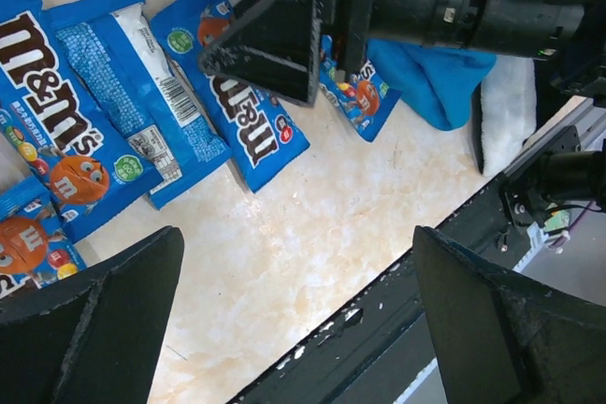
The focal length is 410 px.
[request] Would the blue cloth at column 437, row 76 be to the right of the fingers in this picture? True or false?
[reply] True.
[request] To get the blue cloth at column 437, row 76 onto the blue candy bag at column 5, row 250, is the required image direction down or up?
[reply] Down.
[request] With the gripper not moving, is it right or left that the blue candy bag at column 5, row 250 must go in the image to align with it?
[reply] Right.
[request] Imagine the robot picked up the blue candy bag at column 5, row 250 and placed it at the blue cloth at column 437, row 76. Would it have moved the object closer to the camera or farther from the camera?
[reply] Farther.
